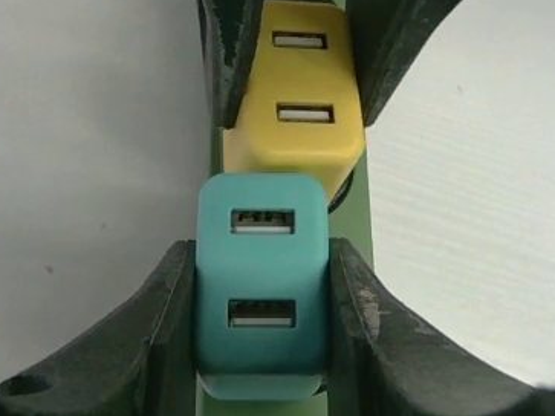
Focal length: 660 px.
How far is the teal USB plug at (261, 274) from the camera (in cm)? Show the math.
True size ≈ 4.4 cm
Edge pixels: (261, 173), (261, 399)
Size in the image = 399 − 173 = 226 px
Distance = focal length × true size / size in the image = 660 × 4.4 / 226 = 12.8 cm
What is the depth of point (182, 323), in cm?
10.4
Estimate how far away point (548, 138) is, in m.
0.25
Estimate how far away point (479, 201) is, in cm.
23.4
